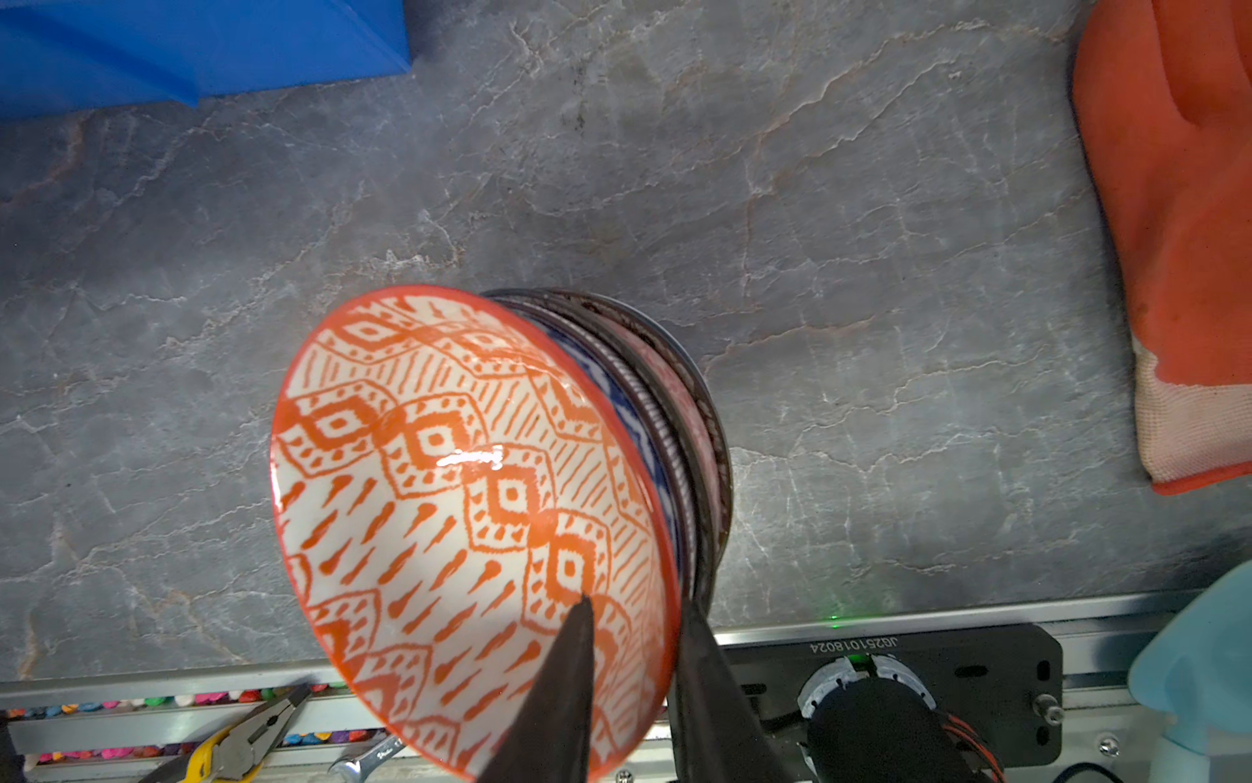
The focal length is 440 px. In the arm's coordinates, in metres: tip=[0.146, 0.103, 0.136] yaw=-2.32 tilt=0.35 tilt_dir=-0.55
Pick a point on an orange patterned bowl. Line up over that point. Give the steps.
Orange patterned bowl: at (467, 507)
Where the gripper would land: (636, 545)
Gap right in the picture ≈ -0.059 m
Gap up in the picture ≈ 0.002 m
Picture right, in the arm's axes = (cos(yaw), sin(yaw)) = (cos(-2.32), sin(-2.32)) = (-0.681, -0.732)
Picture up, in the arm's axes = (-sin(yaw), cos(yaw)) = (0.732, -0.681)
Move = gap right * picture right + gap up * picture up = -0.059 * (-0.681, -0.732) + 0.002 * (0.732, -0.681) = (0.042, 0.042) m
Target = tip + move = (0.146, 0.103) + (0.042, 0.042) = (0.188, 0.145) m
Distance to move = sqrt(0.042^2 + 0.042^2) = 0.059 m
Lined up to begin with (within 0.02 m)? 0.059 >= 0.02, so no
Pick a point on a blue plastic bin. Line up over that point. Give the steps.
Blue plastic bin: at (189, 63)
Where the gripper would land: (636, 545)
Gap right in the picture ≈ -0.180 m
Gap up in the picture ≈ 0.156 m
Picture right, in the arm's axes = (cos(yaw), sin(yaw)) = (cos(-2.32), sin(-2.32)) = (-0.681, -0.732)
Picture up, in the arm's axes = (-sin(yaw), cos(yaw)) = (0.732, -0.681)
Move = gap right * picture right + gap up * picture up = -0.180 * (-0.681, -0.732) + 0.156 * (0.732, -0.681) = (0.237, 0.026) m
Target = tip + move = (0.146, 0.103) + (0.237, 0.026) = (0.383, 0.129) m
Distance to move = sqrt(0.237^2 + 0.026^2) = 0.238 m
Lined up to begin with (within 0.02 m)? 0.238 >= 0.02, so no
